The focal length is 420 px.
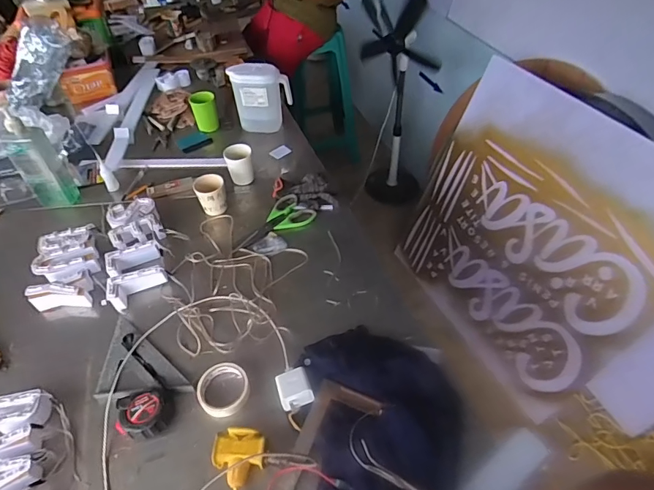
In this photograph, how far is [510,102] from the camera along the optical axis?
4.932 ft

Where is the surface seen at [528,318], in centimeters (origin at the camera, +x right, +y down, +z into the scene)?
(68.0, 24.8, 143.0)

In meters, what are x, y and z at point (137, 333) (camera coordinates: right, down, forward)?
(-0.386, 0.181, 0.861)

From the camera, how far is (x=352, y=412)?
0.70m

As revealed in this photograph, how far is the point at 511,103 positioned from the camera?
1499mm

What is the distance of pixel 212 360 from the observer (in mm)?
817

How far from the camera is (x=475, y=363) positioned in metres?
1.70

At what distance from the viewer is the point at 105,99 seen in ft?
4.95

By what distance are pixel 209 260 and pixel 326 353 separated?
14.78 inches

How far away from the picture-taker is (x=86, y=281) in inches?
36.17

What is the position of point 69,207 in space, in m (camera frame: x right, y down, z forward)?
(-0.689, -0.101, 1.137)

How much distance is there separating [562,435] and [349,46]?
1927 mm

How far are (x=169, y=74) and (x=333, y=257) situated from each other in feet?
3.67

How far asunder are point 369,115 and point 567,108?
3.661ft

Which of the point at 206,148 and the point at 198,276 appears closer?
the point at 198,276

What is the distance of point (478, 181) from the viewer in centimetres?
159.2

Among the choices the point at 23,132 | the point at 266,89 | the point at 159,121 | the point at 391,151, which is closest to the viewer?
the point at 23,132

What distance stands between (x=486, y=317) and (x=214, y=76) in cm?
133.5

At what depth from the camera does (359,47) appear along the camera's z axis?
80.74 inches

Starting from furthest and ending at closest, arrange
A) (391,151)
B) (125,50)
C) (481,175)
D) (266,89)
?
(391,151)
(125,50)
(481,175)
(266,89)

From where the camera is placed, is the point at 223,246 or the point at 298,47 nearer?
the point at 223,246

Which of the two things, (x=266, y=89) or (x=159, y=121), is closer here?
(x=266, y=89)

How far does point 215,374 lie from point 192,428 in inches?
3.88
